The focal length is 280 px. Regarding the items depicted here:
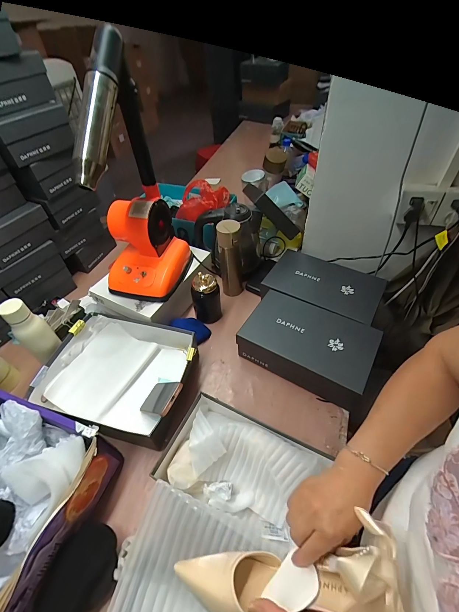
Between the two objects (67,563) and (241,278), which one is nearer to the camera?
(67,563)

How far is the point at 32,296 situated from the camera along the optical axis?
828 millimetres

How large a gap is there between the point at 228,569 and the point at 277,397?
353 mm

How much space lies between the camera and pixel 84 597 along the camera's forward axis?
0.443 m

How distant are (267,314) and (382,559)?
1.633 feet

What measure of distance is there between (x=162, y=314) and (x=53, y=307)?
0.297 meters

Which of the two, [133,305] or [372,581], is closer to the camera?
[372,581]

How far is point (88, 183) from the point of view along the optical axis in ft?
1.624

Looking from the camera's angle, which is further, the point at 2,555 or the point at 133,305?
the point at 133,305

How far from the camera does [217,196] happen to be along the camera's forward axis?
937mm

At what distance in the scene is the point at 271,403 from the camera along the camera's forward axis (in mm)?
663

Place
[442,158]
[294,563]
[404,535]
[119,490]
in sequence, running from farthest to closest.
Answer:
[442,158], [119,490], [294,563], [404,535]

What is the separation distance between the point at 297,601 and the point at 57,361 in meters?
0.640

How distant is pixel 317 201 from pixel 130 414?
75.7 centimetres

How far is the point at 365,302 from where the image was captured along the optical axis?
71.8cm

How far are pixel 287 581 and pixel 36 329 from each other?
65.8 centimetres

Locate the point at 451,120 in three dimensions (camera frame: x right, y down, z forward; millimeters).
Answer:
(499, -416, 632)

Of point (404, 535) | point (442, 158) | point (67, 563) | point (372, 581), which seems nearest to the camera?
point (372, 581)

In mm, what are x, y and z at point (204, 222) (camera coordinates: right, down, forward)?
(-75, -253, 850)

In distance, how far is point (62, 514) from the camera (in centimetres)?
44.5

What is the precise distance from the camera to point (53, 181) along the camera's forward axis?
2.499 ft

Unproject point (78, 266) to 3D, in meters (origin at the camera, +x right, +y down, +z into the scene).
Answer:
(-0.511, -0.133, 0.953)

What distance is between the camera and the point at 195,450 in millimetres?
530
